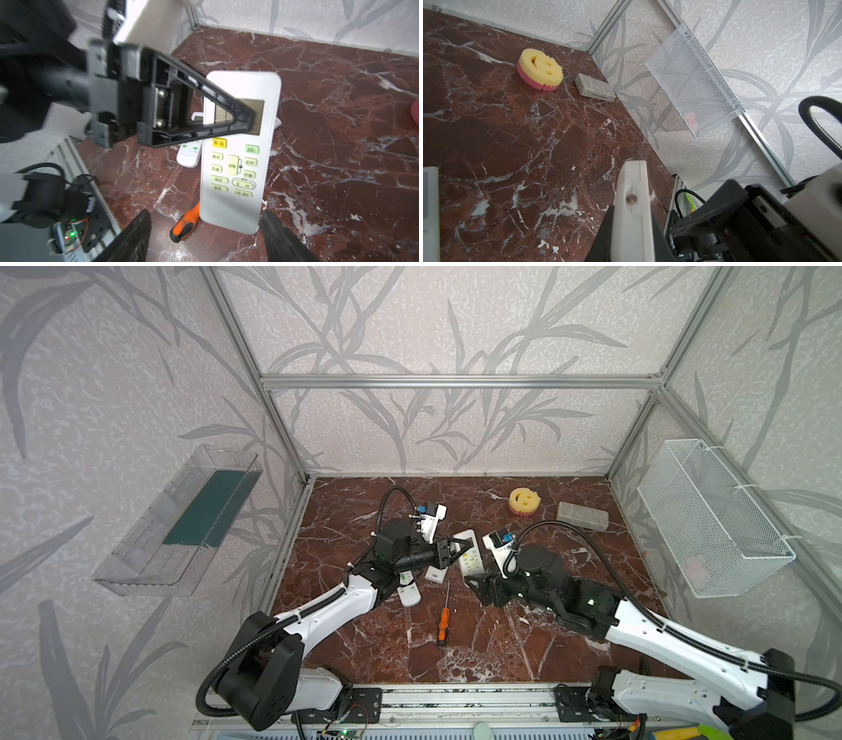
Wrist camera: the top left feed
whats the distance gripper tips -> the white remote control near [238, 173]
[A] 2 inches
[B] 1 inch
A
